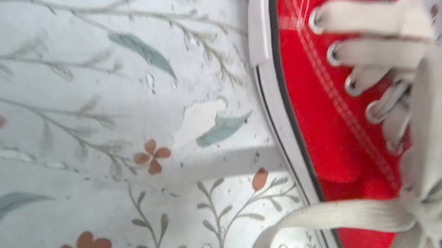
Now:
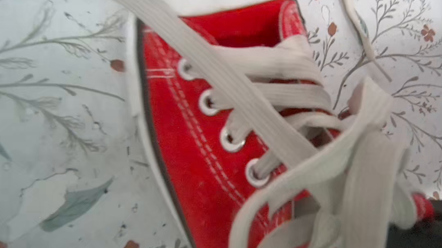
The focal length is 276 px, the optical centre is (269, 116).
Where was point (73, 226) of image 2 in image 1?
[220, 146]
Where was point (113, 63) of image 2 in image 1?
hidden
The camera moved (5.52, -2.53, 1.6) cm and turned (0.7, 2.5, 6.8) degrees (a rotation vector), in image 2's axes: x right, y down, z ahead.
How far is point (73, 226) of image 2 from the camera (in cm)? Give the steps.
Match in image 1: (220, 146)
Lens distortion: small, but non-square pixels can throw off triangulation
Estimated depth ≈ 11.7 cm
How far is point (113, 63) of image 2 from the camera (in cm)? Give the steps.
Match in image 1: hidden, so can't triangulate
Estimated depth ≈ 13.0 cm
